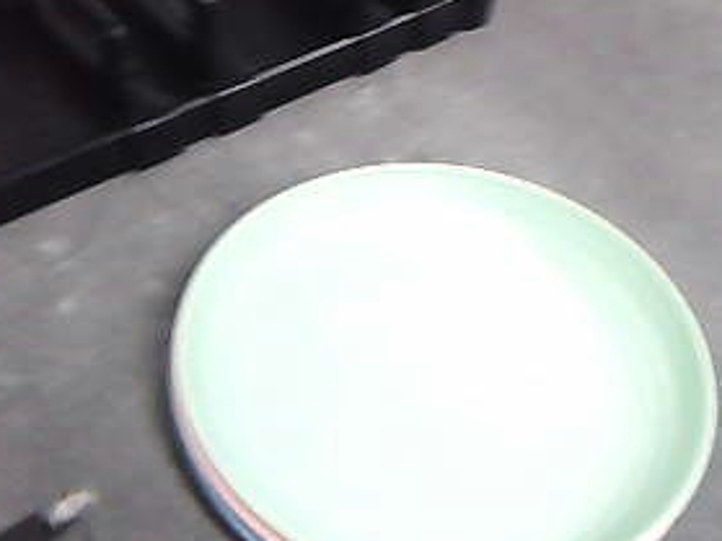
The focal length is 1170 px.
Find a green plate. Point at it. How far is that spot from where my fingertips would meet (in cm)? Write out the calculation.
Where the fingertips would meet: at (492, 523), depth ≈ 12.3 cm
Green plate: at (443, 376), depth ≈ 47.6 cm
Ahead = object depth - fingertip depth = 47.6 - 12.3 = 35.3 cm
Right of the fingertips ≈ -1.7 cm
Down from the fingertips ≈ 2.5 cm
Distance = √(ahead² + right² + down²) = √(35.3² + (-1.7)² + 2.5²) = 35.4 cm
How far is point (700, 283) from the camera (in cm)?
55.5
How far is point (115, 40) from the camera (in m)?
0.469
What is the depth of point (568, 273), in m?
0.519
